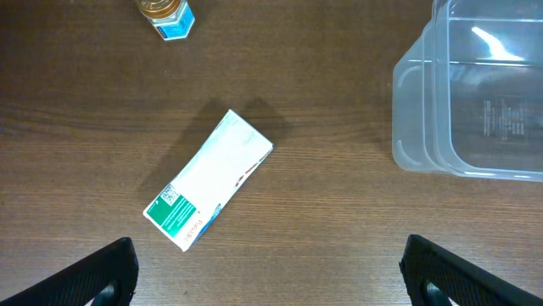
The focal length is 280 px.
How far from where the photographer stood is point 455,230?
0.259m

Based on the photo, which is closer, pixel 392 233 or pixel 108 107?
pixel 392 233

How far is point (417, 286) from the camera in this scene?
0.284 feet

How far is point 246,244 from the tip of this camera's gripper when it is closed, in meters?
0.174

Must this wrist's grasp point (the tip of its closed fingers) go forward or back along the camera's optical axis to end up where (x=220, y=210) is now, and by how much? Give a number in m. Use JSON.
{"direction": "forward", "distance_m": 0.145}

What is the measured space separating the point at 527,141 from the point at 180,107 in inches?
13.62

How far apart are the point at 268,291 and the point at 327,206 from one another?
9.6cm

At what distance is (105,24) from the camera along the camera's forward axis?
0.293m

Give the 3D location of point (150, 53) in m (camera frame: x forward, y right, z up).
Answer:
(0.287, -0.127, 0.105)

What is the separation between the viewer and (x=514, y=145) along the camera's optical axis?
268 millimetres

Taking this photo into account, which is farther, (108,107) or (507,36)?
(108,107)

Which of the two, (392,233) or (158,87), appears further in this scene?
(158,87)

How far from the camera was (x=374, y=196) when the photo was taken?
26.4 cm

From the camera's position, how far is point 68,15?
29.5 centimetres

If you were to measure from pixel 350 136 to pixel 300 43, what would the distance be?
0.109m

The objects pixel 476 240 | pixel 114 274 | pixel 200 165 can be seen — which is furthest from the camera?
pixel 476 240

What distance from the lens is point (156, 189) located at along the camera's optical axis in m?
0.268

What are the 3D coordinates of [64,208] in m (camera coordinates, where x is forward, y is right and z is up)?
(0.267, -0.204, -0.054)

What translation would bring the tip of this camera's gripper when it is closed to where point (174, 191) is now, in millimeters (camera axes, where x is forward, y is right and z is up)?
(139, -82, 2)

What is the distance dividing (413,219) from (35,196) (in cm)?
36.9

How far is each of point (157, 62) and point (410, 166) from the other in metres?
0.271

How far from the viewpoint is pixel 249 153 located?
239mm

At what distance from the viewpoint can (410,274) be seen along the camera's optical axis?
9.1 centimetres

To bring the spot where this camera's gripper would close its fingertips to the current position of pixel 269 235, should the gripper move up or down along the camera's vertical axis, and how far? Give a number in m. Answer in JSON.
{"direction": "down", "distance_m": 0.044}

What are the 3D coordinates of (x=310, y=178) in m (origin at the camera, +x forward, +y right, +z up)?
(0.267, 0.038, -0.023)

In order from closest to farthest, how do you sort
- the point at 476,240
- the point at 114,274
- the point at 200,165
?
the point at 114,274 < the point at 200,165 < the point at 476,240

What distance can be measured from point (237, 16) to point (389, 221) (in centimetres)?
25.8
